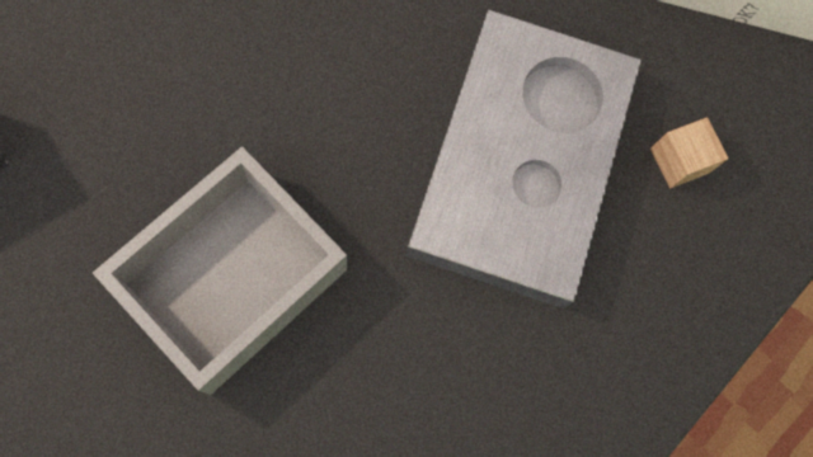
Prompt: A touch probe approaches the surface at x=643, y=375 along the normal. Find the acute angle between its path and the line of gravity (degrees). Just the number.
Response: 0

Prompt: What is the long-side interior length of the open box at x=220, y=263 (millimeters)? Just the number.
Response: 70

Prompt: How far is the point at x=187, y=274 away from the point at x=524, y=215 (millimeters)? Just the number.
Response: 151

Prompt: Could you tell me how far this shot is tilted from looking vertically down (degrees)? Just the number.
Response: 15

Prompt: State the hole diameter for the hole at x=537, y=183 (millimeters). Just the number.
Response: 23

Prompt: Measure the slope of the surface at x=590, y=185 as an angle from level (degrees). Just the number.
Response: 0

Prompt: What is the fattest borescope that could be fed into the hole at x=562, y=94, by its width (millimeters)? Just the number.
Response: 38

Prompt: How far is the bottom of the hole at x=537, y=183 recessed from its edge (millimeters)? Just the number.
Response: 7

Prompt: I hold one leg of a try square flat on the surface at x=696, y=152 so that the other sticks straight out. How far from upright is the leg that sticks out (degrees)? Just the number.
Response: 0

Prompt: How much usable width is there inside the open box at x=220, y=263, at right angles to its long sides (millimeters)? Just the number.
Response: 55

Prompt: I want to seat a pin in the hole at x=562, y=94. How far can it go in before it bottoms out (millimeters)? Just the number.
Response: 10

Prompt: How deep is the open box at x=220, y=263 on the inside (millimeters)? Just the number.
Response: 26

